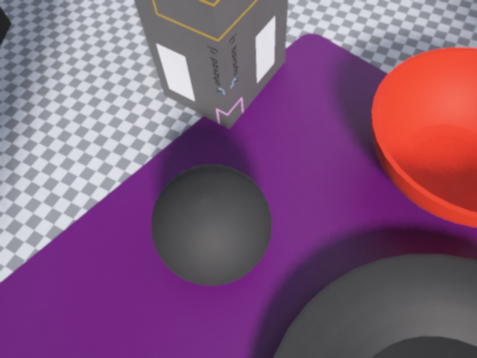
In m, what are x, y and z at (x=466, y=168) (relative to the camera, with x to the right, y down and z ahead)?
(0.150, -0.007, 0.270)

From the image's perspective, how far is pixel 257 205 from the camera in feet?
0.687

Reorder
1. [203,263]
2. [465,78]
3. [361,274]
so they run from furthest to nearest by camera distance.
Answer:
1. [465,78]
2. [361,274]
3. [203,263]

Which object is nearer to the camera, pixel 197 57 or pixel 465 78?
pixel 197 57

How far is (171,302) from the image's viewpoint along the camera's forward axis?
0.794ft

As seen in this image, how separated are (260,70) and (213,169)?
11.6cm

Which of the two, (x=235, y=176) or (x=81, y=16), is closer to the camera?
(x=235, y=176)

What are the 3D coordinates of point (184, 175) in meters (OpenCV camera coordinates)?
(-0.028, -0.002, 0.215)

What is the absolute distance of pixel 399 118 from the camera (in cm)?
27.9

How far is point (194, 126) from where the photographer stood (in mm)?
305

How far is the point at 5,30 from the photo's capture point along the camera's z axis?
0.220 metres

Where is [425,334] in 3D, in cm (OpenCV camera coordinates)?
(10.1, 8.4, 22.1)

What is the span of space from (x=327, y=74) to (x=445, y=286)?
0.581 feet

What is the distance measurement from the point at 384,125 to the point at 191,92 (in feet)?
0.439

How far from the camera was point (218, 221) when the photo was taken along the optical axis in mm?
196

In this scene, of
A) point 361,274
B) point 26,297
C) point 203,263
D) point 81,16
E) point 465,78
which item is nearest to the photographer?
point 203,263

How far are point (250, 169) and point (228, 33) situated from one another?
9.2 centimetres

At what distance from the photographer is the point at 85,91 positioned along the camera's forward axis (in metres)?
0.330

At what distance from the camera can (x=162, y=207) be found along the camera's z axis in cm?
20.8

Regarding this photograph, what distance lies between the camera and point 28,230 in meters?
0.271

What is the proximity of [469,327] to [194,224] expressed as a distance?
0.157 m

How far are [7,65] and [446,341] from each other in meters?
0.382

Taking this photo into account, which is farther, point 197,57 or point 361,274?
point 197,57
